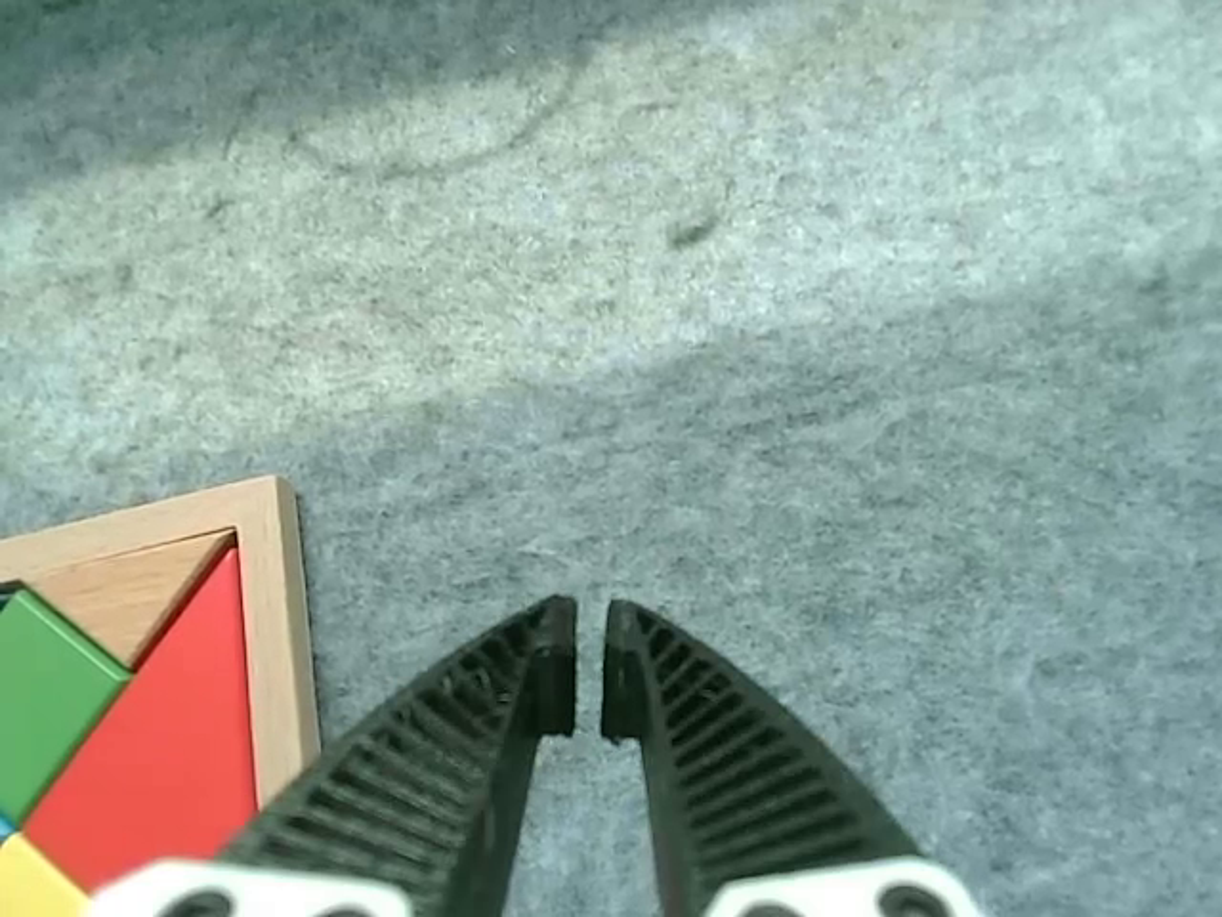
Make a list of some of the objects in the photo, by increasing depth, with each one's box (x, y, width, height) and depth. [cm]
red triangle block: [23, 548, 235, 344], 16.9 cm
wooden puzzle tray: [0, 478, 319, 439], 17.4 cm
green block: [0, 590, 130, 237], 17.5 cm
wooden triangle block: [27, 531, 206, 138], 17.9 cm

